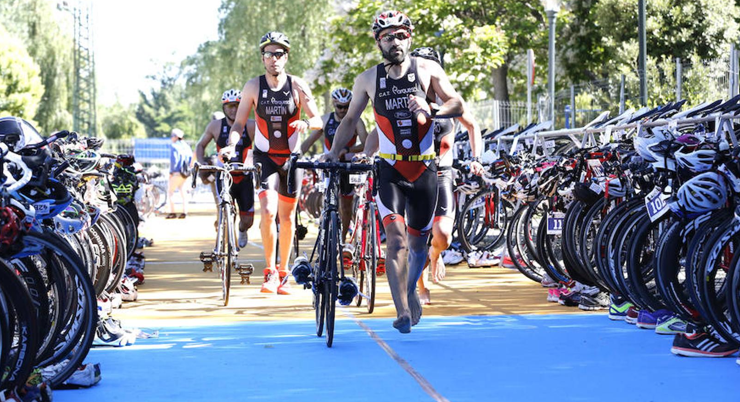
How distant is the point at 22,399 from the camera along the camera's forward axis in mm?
4919

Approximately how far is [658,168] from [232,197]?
5568 millimetres

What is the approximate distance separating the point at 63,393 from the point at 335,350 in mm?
1800

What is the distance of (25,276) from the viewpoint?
16.4 feet

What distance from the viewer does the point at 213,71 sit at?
1587 inches

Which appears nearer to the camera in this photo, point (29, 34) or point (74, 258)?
point (74, 258)

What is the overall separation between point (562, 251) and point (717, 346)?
7.50 ft

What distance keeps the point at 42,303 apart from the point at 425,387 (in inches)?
73.7

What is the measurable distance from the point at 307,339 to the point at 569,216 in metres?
2.35

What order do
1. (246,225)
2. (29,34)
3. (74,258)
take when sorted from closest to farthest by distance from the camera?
(74,258) → (246,225) → (29,34)

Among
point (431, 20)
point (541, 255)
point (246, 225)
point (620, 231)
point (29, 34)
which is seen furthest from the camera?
point (29, 34)

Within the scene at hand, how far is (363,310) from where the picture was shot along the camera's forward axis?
28.6 feet

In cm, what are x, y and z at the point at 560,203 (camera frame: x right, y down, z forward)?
(146, 2, 887)

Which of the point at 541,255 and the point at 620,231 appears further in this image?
the point at 541,255

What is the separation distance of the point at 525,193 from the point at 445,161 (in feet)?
5.07

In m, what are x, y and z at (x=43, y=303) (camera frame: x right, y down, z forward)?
(-1.42, 0.45, 5.03)

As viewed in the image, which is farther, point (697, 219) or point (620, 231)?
point (620, 231)

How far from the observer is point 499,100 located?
1185 inches

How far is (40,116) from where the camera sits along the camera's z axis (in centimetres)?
5752

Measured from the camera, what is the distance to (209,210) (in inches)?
1114

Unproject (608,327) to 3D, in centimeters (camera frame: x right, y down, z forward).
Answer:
(157, 83, 759)

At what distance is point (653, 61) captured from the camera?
22994mm

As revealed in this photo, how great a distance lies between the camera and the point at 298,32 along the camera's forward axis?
3791 cm
